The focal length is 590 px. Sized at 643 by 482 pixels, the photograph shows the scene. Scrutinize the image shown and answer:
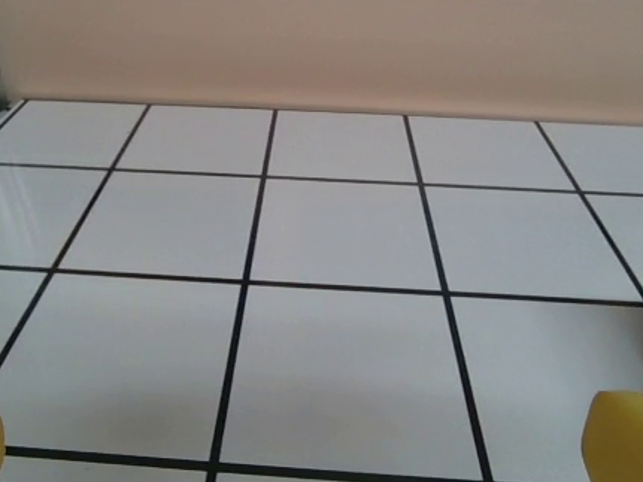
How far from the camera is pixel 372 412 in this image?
240mm

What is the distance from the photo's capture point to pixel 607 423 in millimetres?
94

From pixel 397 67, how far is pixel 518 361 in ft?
0.93

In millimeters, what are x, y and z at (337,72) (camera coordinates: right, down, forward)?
(13, -138, 476)

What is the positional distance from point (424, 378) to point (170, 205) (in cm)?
17.8

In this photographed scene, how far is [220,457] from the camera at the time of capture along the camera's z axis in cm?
22.0

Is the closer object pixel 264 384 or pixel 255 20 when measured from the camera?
pixel 264 384

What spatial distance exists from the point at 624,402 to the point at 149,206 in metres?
0.29

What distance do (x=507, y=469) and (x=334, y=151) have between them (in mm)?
238

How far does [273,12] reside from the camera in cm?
44.8

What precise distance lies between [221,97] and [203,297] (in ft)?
0.83

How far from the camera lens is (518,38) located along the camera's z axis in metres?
0.46

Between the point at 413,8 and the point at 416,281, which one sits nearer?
the point at 416,281

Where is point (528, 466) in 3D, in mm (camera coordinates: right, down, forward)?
(76, 83, 226)

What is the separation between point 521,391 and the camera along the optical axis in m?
0.25

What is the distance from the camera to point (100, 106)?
44.3cm

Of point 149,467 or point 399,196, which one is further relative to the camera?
point 399,196

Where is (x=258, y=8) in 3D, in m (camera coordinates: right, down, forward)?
(-0.049, -0.181, 0.446)

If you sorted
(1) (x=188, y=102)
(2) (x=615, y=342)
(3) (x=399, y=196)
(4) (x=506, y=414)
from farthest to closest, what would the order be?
(1) (x=188, y=102), (3) (x=399, y=196), (2) (x=615, y=342), (4) (x=506, y=414)

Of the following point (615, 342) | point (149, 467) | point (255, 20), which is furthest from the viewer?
point (255, 20)

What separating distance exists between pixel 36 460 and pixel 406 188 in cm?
25.1

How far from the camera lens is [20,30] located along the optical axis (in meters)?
0.46

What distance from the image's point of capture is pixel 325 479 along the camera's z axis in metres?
0.22
